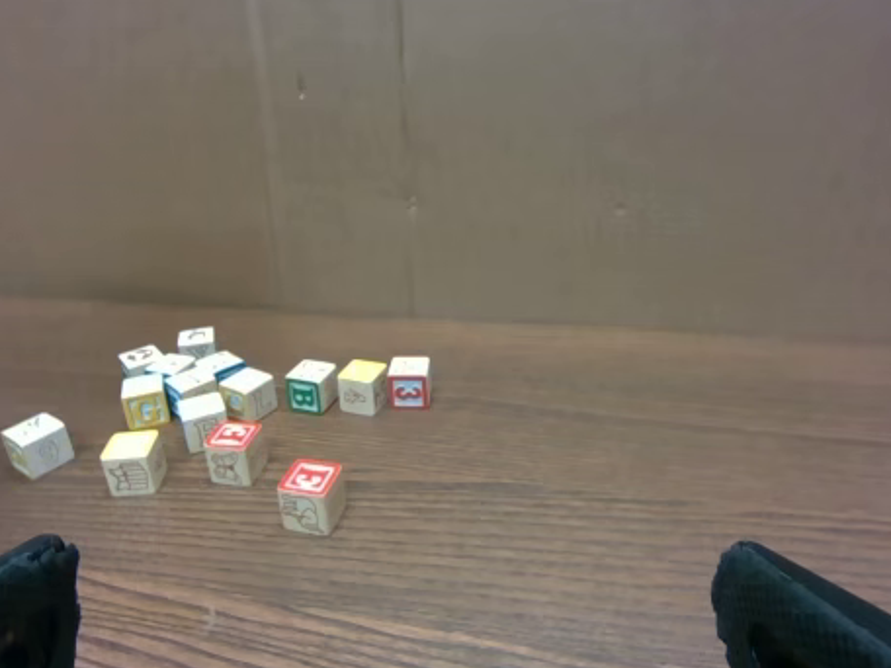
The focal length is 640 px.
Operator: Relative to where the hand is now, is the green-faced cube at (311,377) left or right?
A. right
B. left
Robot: B. left
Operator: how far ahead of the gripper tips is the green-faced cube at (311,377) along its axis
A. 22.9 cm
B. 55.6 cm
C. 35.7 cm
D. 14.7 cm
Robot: C. 35.7 cm
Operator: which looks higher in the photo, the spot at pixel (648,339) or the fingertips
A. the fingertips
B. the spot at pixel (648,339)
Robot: B. the spot at pixel (648,339)
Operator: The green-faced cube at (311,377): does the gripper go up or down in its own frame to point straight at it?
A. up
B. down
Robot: B. down
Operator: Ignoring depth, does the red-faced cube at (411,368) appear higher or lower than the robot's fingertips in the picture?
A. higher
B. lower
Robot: A. higher
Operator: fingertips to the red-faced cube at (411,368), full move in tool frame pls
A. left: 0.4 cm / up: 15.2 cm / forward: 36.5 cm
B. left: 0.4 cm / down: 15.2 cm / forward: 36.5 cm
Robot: B. left: 0.4 cm / down: 15.2 cm / forward: 36.5 cm
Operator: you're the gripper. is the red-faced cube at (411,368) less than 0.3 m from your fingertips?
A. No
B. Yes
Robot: A. No
